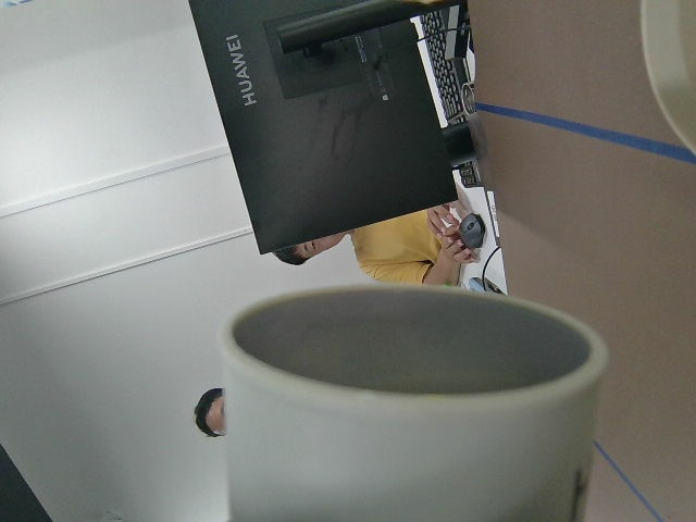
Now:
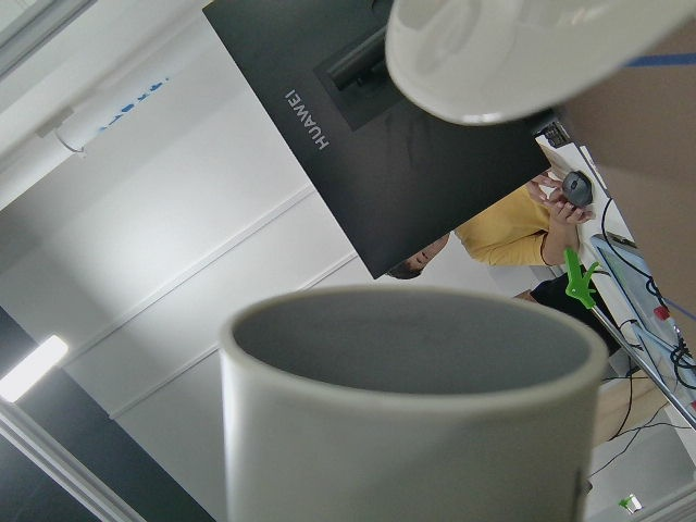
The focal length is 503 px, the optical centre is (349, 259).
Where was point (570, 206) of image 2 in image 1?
[460, 243]
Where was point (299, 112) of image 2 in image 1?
[235, 60]
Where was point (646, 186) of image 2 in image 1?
[533, 242]
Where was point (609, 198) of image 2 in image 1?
[497, 246]
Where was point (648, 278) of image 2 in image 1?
hidden
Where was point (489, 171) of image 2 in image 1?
[403, 185]
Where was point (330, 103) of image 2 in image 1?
[270, 63]
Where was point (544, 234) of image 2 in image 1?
[430, 264]
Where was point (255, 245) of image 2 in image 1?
[146, 187]
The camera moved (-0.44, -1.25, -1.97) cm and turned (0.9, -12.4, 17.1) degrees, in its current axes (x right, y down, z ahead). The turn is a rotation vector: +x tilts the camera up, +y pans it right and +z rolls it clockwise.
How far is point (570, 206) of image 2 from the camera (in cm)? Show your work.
Match in image 1: (460, 243)
Lens distortion: small
Without the rotation = (460, 243) rotated by (-0.9, 12.4, -17.1) degrees = (571, 199)
Shift in y = 199 − 206 = -7 px, too small to triangulate
Estimated depth ≈ 116.6 cm
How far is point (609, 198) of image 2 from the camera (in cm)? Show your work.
Match in image 1: (497, 246)
Lens distortion: small
Without the rotation = (497, 246) rotated by (-0.9, 12.4, -17.1) degrees = (613, 189)
Shift in y = 189 − 198 = -9 px, too small to triangulate
Estimated depth ≈ 99.7 cm
